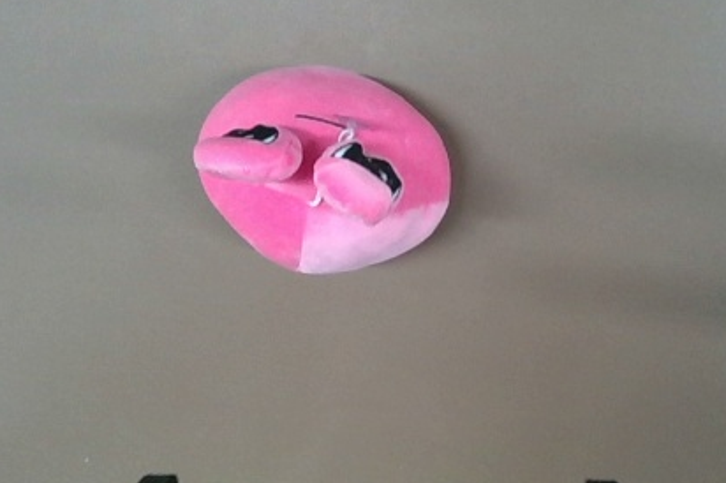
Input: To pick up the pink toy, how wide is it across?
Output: Somewhere near 0.165 m.
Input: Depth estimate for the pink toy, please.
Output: Around 0.394 m.
